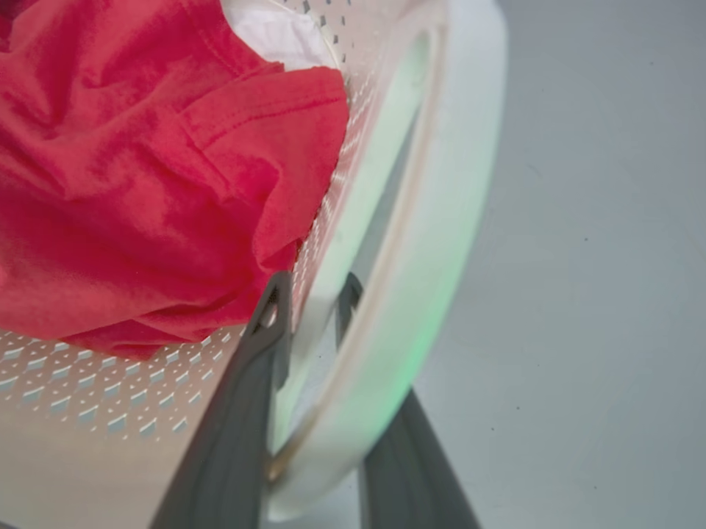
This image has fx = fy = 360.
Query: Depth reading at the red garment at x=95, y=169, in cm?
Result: Somewhere near 14.2 cm.
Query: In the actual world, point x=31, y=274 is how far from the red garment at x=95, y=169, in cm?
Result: I get 5.0 cm.
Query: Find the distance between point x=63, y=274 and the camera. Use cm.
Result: Roughly 13.3 cm from the viewpoint.
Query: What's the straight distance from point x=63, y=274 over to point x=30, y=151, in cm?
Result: About 5.5 cm.
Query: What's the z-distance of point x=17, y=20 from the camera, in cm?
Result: 14.0 cm, roughly.
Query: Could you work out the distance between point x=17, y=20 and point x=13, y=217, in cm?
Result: roughly 9.3 cm
